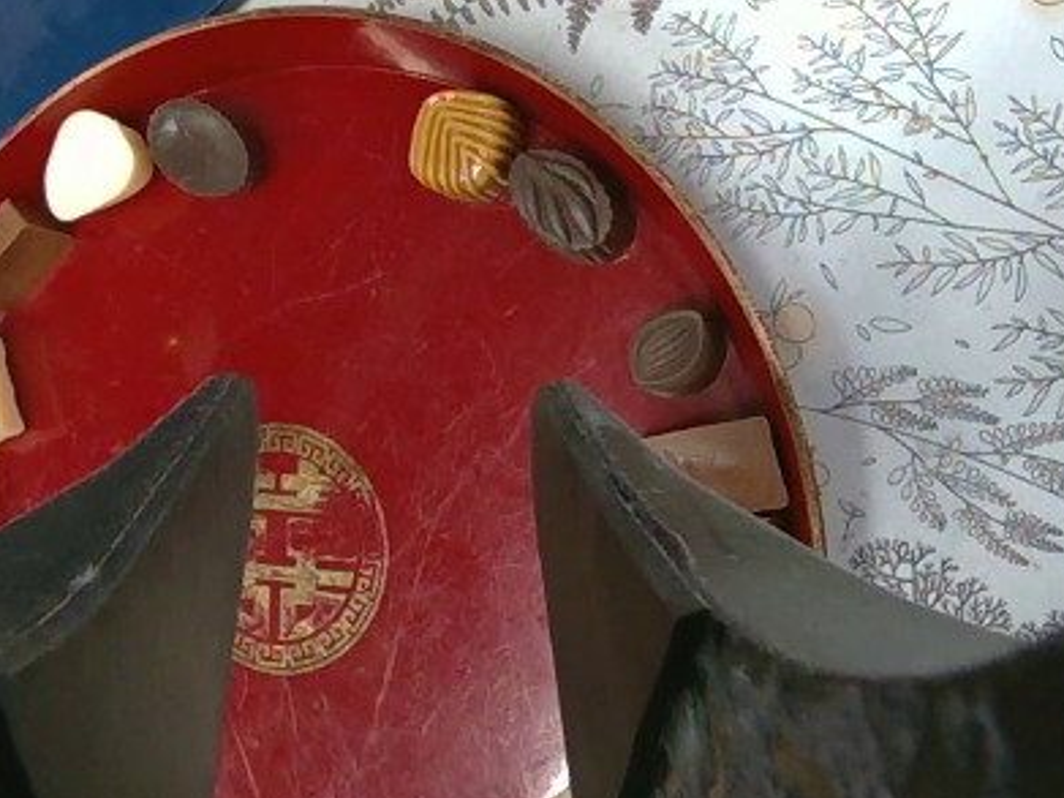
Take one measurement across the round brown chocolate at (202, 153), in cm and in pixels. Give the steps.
Actual span: about 3.4 cm
Opposite edges: (157, 108), (238, 189)
Span in the image = sqrt((238 - 157)^2 + (189 - 108)^2) = 115 px
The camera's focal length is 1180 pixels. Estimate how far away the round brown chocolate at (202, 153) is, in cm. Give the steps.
Distance = focal length * actual span / span in the image = 1180 * 3.4 / 115 = 34.9 cm
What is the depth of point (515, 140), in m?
0.31
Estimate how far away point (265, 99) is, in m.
0.35
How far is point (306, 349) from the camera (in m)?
0.34
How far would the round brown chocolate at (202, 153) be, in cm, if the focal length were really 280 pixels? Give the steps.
Distance = focal length * actual span / span in the image = 280 * 3.4 / 115 = 8.3 cm
